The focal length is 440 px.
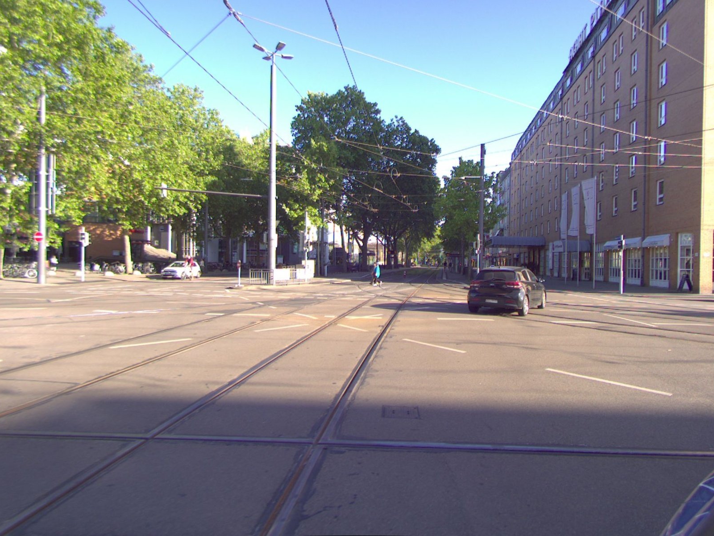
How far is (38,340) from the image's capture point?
734cm

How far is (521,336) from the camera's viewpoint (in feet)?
28.8

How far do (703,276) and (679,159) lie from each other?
812 cm

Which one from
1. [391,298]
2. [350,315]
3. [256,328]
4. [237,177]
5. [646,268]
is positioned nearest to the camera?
[256,328]

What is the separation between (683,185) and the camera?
29.4 metres

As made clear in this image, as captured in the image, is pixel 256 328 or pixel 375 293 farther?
pixel 375 293

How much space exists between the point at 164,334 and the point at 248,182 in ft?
168

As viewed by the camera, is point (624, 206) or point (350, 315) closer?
point (350, 315)

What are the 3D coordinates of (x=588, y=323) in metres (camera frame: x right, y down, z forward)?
(5.73, 1.31, 10.95)

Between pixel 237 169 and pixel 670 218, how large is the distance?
43.4m

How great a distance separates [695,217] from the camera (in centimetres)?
2807

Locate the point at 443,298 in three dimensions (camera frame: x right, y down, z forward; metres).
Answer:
(3.44, 1.17, 17.52)

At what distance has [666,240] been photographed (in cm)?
3082

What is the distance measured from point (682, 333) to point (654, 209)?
28.8 m

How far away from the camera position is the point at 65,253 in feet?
214

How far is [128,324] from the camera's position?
9.45 metres

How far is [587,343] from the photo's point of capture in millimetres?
8163

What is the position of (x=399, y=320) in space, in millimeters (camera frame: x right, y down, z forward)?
(1023, 1224, 10683)

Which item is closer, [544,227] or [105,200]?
[105,200]

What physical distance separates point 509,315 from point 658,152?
2923cm

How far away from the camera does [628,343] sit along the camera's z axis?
818 cm

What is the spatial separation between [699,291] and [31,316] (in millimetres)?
31800

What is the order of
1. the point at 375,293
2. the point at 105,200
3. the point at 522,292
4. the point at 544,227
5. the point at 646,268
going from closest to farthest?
the point at 522,292
the point at 375,293
the point at 646,268
the point at 105,200
the point at 544,227
